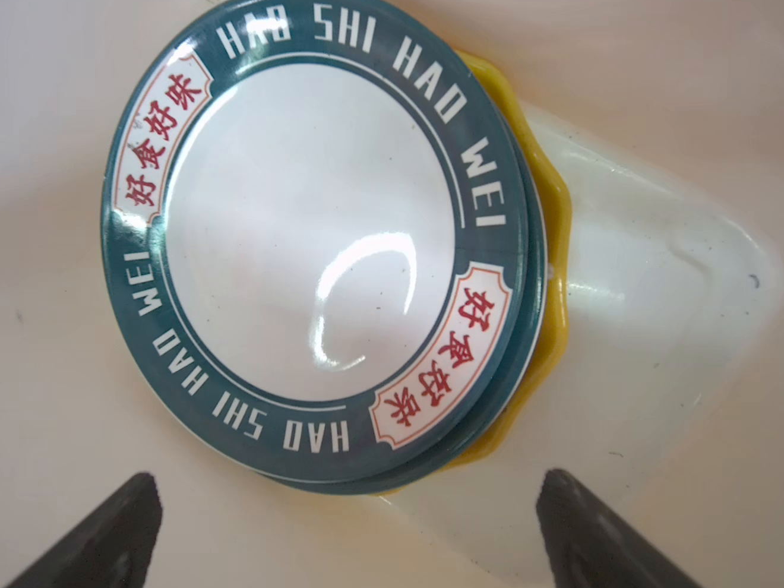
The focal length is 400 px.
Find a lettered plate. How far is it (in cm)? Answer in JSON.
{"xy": [316, 241], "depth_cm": 16.6}
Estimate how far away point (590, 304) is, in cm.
17.0
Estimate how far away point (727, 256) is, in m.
0.15
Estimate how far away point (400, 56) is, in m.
0.14
